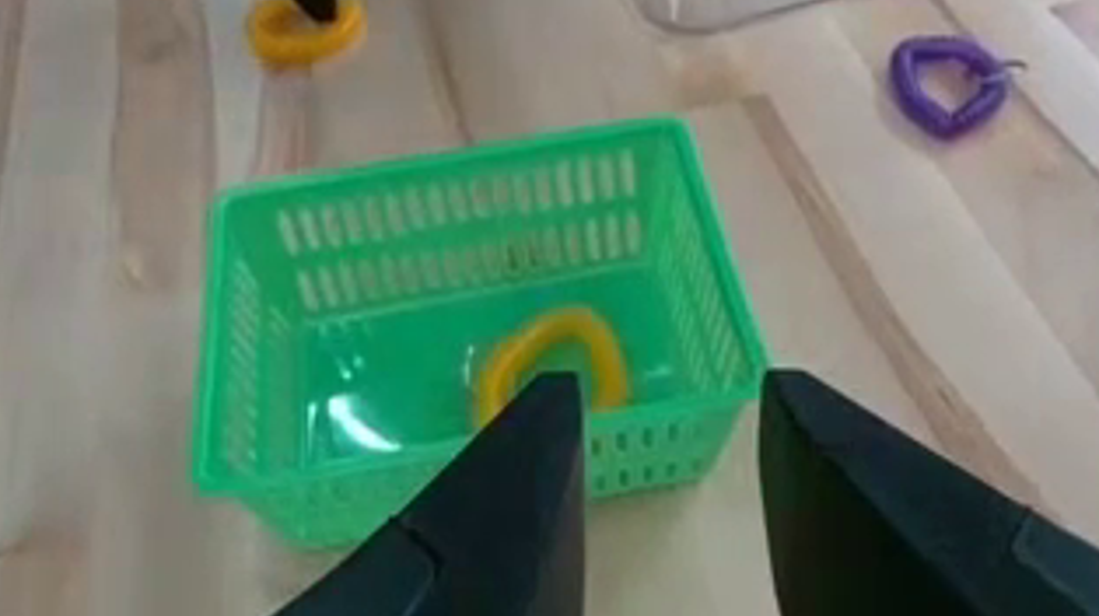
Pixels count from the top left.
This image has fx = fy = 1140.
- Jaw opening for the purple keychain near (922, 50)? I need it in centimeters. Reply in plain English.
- roughly 4.7 centimeters
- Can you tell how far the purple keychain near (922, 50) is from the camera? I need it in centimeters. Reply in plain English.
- I'd estimate 46.4 centimeters.
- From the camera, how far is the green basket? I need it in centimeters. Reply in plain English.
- 38.3 centimeters from the camera.
